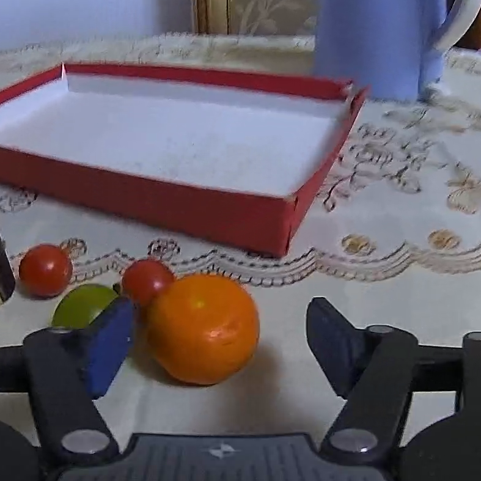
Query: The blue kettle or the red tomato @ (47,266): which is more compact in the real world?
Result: the red tomato
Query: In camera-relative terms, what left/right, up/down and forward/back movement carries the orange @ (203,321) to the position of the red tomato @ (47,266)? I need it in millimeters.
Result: 76mm left, 12mm up, 45mm forward
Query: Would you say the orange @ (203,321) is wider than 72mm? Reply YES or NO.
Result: NO
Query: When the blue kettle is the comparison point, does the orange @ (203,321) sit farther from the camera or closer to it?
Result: closer
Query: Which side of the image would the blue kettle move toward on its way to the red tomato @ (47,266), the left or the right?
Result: left
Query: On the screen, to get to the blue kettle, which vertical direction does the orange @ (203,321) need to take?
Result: up
